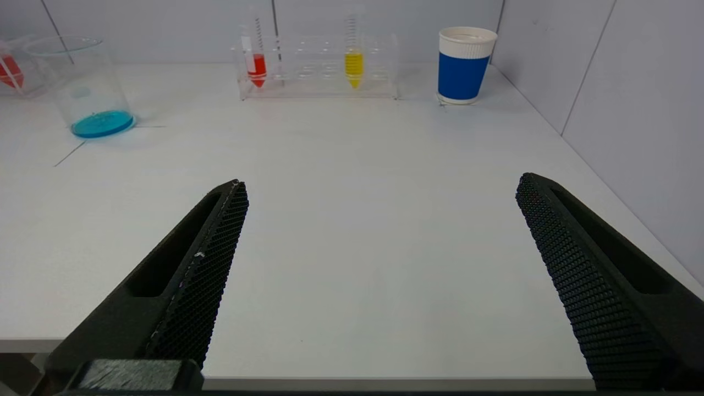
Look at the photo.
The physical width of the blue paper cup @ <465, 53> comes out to 6.4 centimeters.
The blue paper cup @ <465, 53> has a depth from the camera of 46.7 centimeters.
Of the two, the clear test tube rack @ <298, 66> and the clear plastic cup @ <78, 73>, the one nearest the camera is the clear plastic cup.
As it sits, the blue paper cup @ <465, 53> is 9.0 centimeters tall.
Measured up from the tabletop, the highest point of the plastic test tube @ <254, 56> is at 9.8 centimeters.
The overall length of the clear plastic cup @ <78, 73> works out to 12.9 centimeters.
